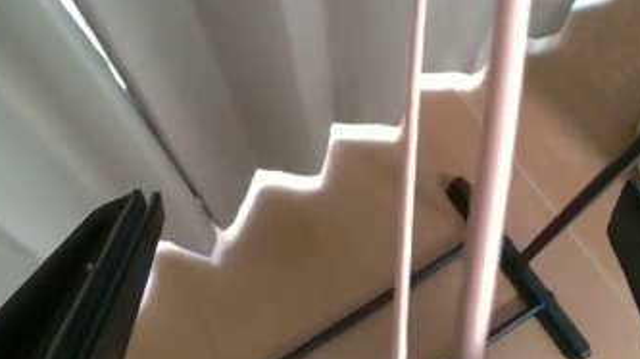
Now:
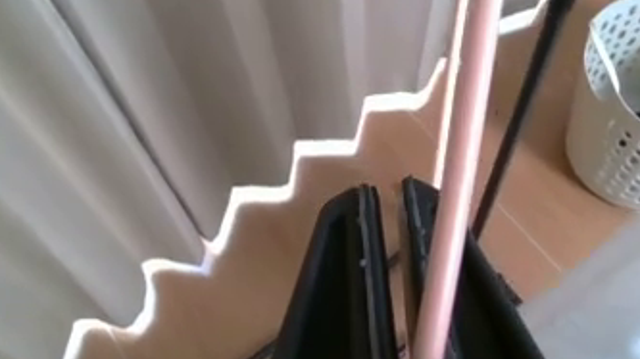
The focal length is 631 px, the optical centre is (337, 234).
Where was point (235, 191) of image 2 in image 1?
[258, 175]
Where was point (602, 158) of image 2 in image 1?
out of view
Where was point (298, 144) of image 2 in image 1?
[336, 128]
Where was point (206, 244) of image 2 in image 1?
[219, 232]
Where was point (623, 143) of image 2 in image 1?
out of view
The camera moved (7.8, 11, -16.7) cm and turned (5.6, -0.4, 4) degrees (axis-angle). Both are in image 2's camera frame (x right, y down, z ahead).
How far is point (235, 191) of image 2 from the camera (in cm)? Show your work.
Match in image 1: (258, 175)
Lens distortion: small
Corrected for the turn = (258, 175) rotated by (-5.6, 0.4, -4) degrees = (261, 242)
Parallax in y = 242 - 191 = 51 px
Pixels from centre = 242 - 234 = 8 px
Depth = (focal length × move down - pixels from centre × move ahead) / parallax = (631 × 11 - 8 × (-16.7)) / 51 = (6941 - (-133.6)) / 51 = 7074.6 / 51 = 138.7 cm
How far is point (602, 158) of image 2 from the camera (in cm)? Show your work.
Match in image 1: out of view, so can't triangulate
Depth ≈ 124.6 cm
